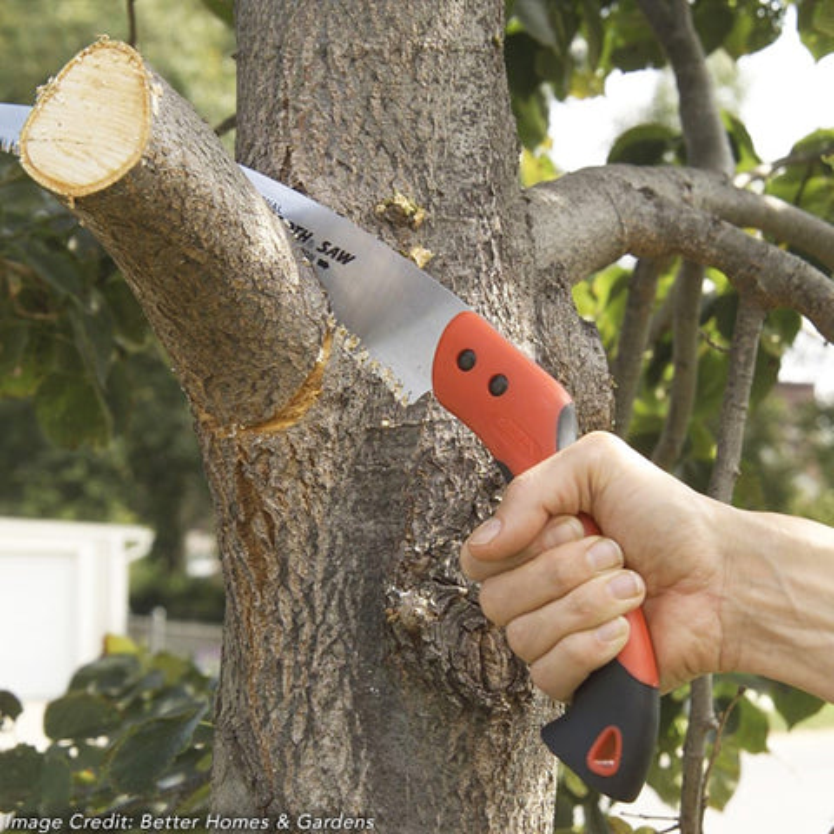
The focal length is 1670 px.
The actual length of the orange saw handle is close to twenty-one centimetres.
Edge to edge, the cut branch stub near (181, 235) spans six centimetres.
